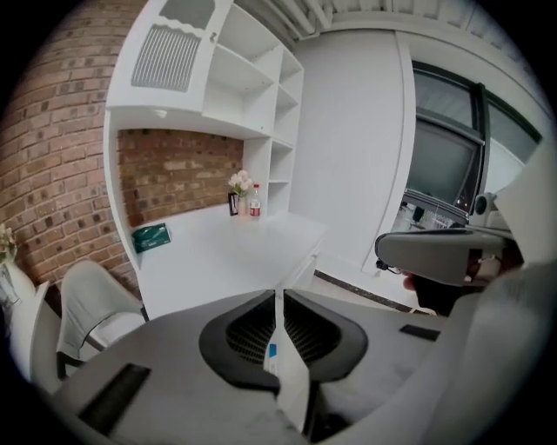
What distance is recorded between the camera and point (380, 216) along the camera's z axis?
3.076 feet

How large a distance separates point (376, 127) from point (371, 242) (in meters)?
0.984

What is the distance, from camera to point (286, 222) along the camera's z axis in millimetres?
885

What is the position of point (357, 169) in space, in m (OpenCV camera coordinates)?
(0.651, -0.430, 0.950)

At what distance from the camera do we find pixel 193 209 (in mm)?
727

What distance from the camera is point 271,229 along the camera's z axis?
2.457 feet

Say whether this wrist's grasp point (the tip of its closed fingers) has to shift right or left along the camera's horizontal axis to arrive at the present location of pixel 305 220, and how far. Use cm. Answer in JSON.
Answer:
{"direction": "right", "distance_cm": 19.4}

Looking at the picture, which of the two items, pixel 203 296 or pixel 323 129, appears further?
pixel 323 129

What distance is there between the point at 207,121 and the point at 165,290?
62.3 centimetres

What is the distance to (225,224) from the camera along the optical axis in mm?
746

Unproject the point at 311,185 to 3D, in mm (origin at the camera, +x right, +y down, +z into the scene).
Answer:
(311, -347, 1211)

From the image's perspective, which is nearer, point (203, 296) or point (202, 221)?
point (203, 296)

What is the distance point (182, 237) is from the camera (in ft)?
1.819

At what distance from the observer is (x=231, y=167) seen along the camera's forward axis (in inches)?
34.18

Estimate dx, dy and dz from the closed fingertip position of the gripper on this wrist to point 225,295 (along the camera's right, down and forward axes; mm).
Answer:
(-156, 156, 214)

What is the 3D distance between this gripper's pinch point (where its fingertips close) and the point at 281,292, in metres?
0.434

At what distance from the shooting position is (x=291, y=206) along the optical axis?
139.4 cm

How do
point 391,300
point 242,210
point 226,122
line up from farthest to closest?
point 391,300, point 242,210, point 226,122

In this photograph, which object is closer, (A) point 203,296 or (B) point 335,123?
(A) point 203,296

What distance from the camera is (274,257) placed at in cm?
51.2

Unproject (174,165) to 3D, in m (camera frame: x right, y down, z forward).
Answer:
(-0.550, -0.297, 0.553)

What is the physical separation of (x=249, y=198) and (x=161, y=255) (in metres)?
0.583

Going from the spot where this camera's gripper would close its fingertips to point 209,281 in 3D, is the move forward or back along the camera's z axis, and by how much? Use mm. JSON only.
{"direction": "forward", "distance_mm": 252}

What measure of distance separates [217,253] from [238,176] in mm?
464

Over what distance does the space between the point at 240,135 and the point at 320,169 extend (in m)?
0.757

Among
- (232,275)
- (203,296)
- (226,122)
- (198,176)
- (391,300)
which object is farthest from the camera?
(391,300)

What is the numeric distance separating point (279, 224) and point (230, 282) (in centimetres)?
51.4
